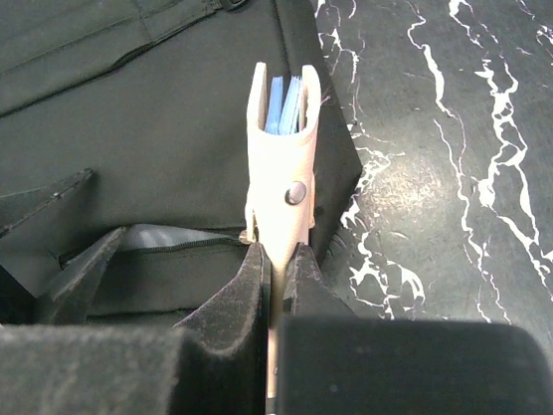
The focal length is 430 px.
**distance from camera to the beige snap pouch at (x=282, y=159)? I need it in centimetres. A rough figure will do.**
about 11 cm

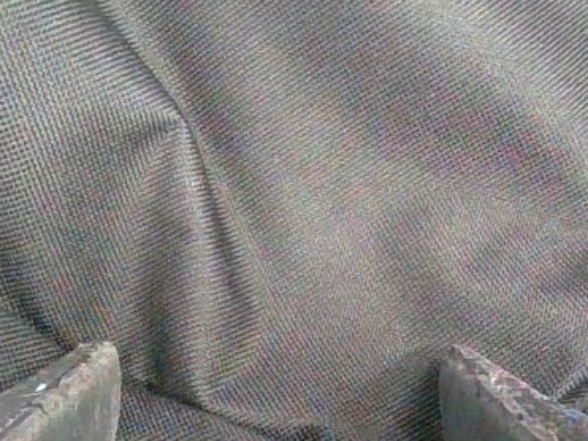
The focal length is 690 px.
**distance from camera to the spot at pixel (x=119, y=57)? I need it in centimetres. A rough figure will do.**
about 15 cm

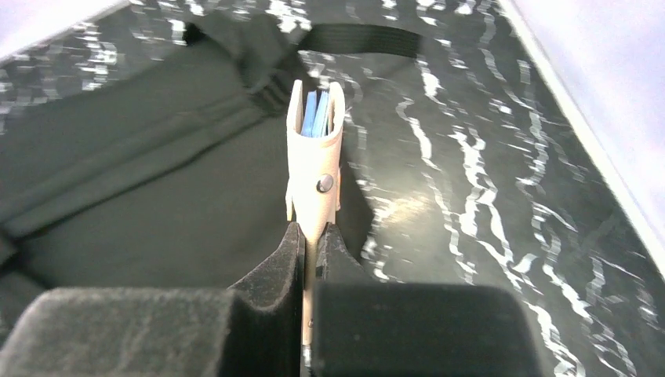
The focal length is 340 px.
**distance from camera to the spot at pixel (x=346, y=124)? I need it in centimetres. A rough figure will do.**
about 39 cm

